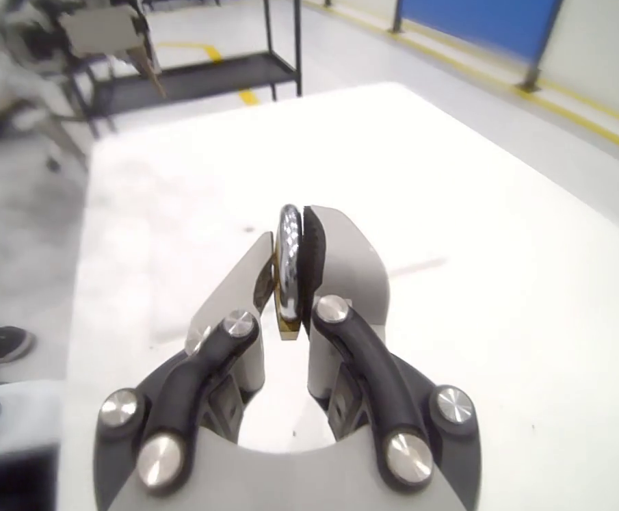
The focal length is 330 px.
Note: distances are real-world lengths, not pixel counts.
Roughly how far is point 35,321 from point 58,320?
0.288ft

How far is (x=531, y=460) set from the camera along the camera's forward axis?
23.0 centimetres

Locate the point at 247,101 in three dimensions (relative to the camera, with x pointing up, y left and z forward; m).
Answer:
(0.969, 0.386, 1.989)

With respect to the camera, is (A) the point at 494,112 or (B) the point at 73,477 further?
(A) the point at 494,112

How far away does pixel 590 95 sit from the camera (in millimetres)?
1734

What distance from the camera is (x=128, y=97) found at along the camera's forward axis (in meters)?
1.080

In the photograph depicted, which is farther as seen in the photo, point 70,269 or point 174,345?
point 70,269

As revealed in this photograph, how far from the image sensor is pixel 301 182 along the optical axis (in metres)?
0.437

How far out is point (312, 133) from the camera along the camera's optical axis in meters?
0.525

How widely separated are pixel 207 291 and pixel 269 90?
2097 mm

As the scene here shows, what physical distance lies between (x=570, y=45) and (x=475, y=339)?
2.305 meters

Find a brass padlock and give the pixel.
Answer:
(288, 260)

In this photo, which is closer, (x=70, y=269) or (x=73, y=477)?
(x=73, y=477)

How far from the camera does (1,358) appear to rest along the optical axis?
0.977 metres

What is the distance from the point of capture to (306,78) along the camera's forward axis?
2.295 m

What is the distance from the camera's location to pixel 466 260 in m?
0.351

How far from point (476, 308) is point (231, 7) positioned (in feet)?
13.889

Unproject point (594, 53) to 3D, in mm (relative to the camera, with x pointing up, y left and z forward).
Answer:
(1071, -1527, 1625)
